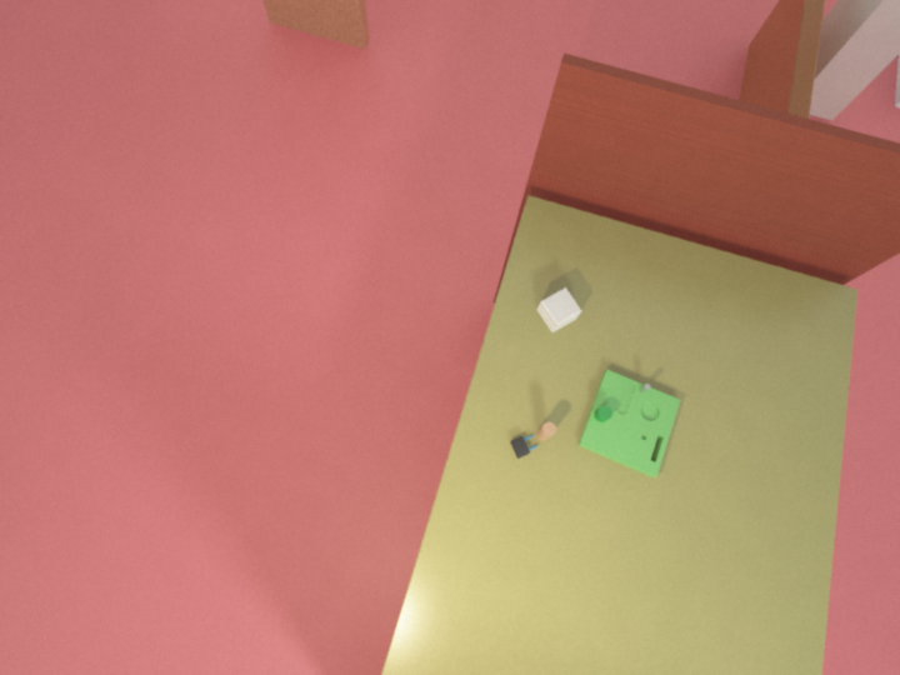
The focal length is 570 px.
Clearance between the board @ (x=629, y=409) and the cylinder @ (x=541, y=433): 5 cm
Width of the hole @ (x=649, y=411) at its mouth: 3 cm
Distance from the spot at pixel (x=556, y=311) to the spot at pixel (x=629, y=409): 22 cm
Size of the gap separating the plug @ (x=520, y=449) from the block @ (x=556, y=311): 20 cm
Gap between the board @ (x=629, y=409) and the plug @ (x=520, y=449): 7 cm
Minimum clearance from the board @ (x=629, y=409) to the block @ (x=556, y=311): 11 cm
